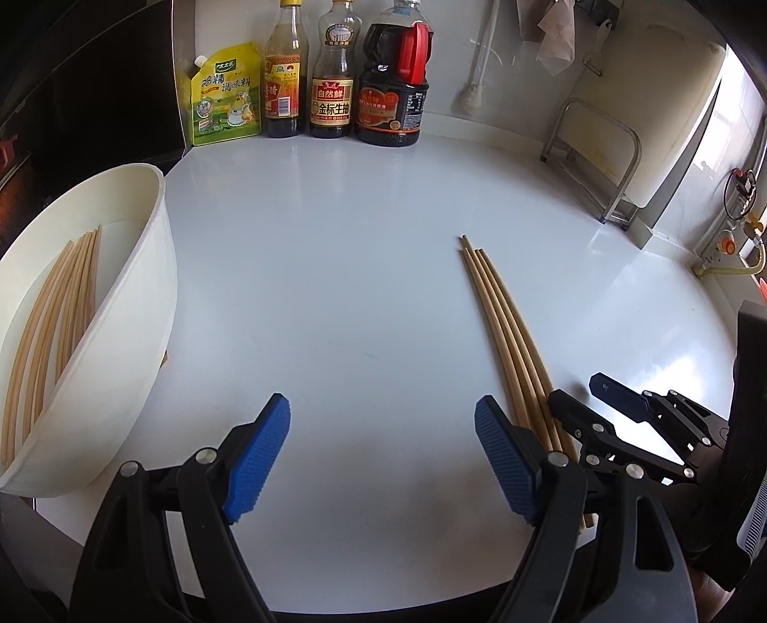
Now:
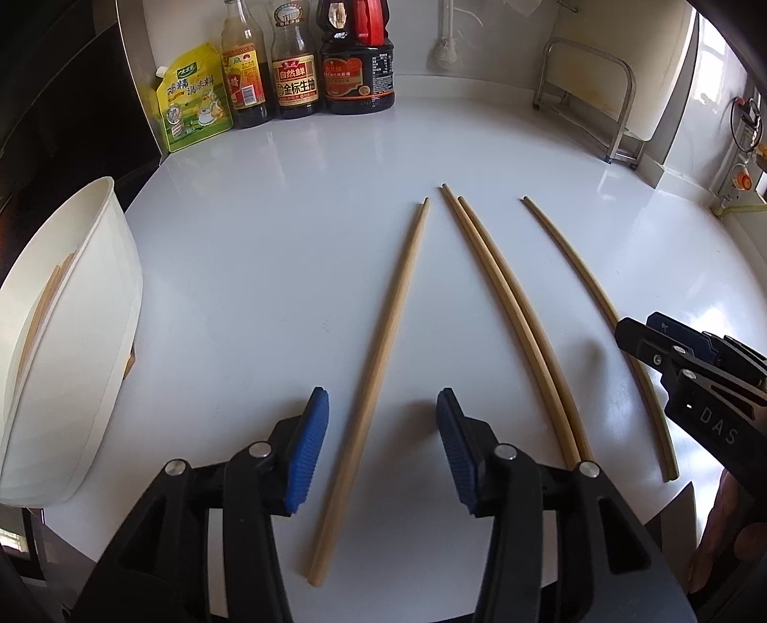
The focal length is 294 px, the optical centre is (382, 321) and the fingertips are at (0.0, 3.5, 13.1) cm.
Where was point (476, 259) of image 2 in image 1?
[480, 307]
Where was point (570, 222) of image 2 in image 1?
[558, 273]
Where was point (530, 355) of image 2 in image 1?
[514, 396]
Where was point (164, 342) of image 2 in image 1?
[196, 345]
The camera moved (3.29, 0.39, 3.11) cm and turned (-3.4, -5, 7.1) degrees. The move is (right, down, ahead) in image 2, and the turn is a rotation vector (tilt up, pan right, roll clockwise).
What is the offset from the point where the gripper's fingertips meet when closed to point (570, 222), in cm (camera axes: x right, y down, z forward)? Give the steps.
In image 1: (558, 273)
Lens distortion: too large to triangulate
Depth by eye ≈ 19.9 cm
Right of the camera ≈ 15.7 cm
Down from the camera ≈ -8.3 cm
From the fingertips = (right, down, depth) - fingertips = (15.7, -8.3, 19.9) - (0.0, 3.5, 13.1) = (15.7, -11.8, 6.8) cm
Would the fingertips close on that exact spot? no
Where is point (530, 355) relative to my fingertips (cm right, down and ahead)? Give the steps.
In image 1: (514, 396)
Lens distortion: too large to triangulate
Depth by eye ≈ 13.6 cm
Right of the camera ≈ 7.6 cm
Down from the camera ≈ 1.8 cm
From the fingertips = (right, down, depth) - fingertips = (7.6, 1.8, 13.6) - (0.0, 3.5, 13.1) = (7.6, -1.7, 0.5) cm
Would the fingertips close on that exact spot? no
